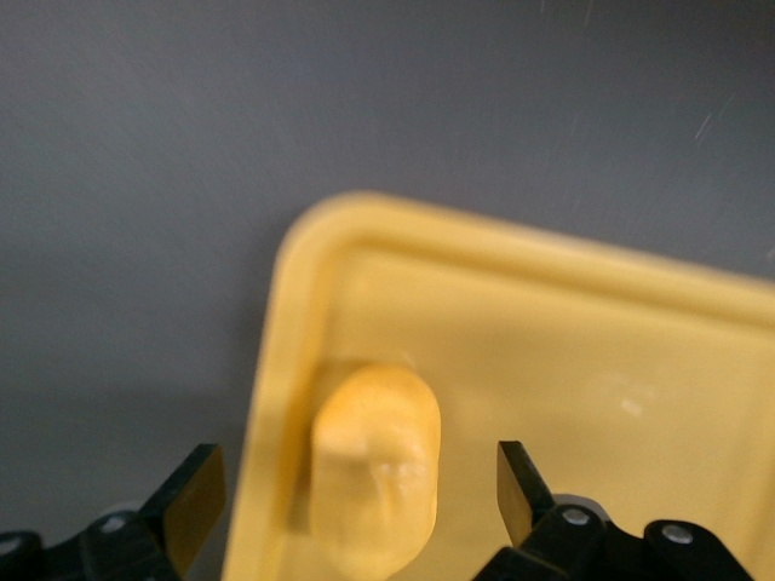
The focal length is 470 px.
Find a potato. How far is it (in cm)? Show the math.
Pixel: (375, 467)
Endpoints: (311, 470), (437, 475)
Size in the image = √((437 − 311)² + (475 − 470)²) = 126 px
Actual size ≈ 5.1 cm
Distance from the camera = focal length × actual size / size in the image = 470 × 5.1 / 126 = 19.0 cm
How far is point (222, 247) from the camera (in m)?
0.214
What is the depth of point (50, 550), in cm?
10.3
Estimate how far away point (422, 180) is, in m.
0.220
